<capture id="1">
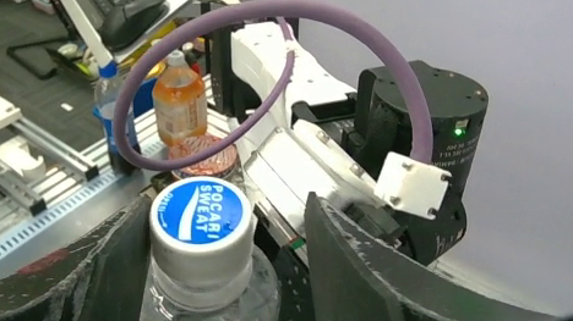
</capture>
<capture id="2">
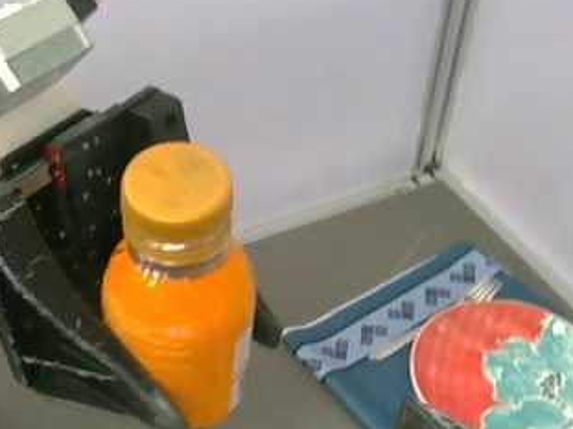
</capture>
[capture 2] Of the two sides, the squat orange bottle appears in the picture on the left.
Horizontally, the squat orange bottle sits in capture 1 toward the left.
